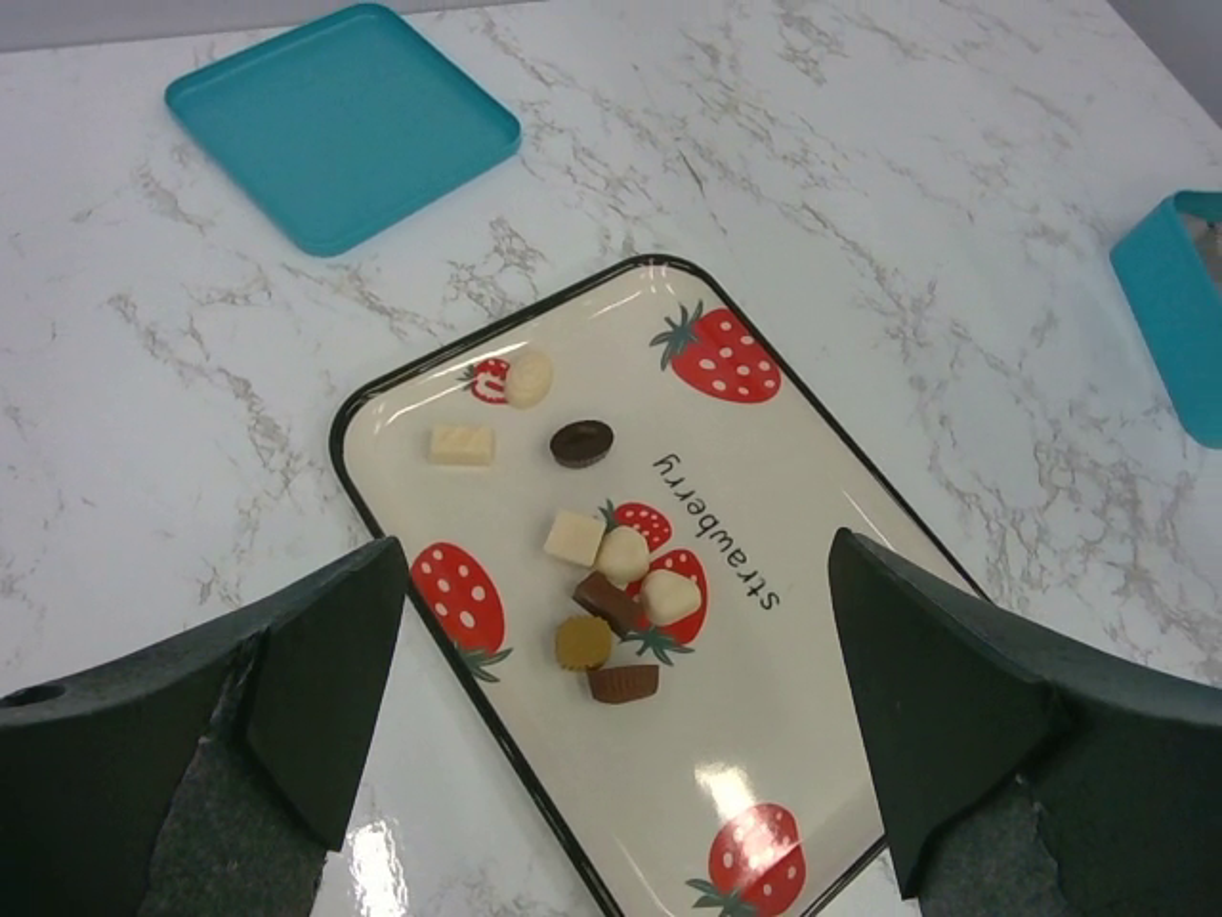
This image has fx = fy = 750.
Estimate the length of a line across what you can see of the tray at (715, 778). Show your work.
Physical size ≈ 35.8 cm
Opposite edges: (520, 313), (860, 866)
Size in the image = √((860 - 520)² + (866 - 313)²) = 649 px
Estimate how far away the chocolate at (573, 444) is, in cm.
41.8
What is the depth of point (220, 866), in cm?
8.1
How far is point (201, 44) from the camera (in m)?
0.54
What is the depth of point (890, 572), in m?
0.12
